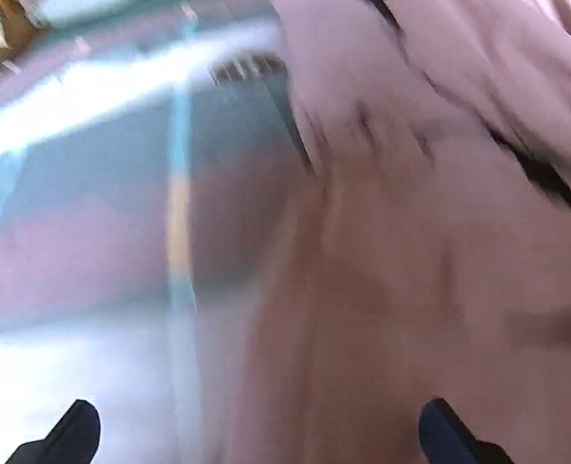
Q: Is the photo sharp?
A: No, it is noticeably blurry, and the lower left looks very bright.
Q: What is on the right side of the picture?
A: Rumpled pinkish fabric
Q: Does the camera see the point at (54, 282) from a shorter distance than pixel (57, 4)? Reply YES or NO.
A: YES
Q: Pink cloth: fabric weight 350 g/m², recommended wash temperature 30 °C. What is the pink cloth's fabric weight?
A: 350 g/m²
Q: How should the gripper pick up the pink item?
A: Pinch a raised fold gently
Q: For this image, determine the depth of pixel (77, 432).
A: 0.082 m
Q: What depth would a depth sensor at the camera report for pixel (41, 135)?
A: 0.398 m
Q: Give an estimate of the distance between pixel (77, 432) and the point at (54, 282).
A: 0.212 m
